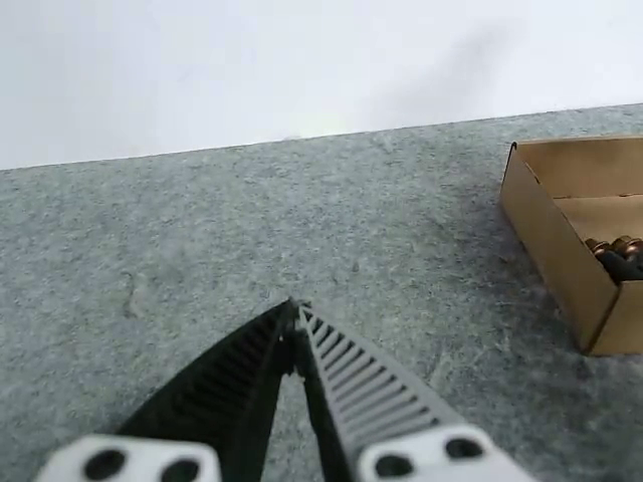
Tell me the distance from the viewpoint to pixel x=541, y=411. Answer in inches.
8.4 in
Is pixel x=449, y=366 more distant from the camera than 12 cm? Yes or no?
yes
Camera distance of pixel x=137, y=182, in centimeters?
40.1 cm
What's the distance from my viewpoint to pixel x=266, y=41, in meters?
0.398 m
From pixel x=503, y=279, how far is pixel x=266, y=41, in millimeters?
281 mm
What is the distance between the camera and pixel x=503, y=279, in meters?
0.284 m
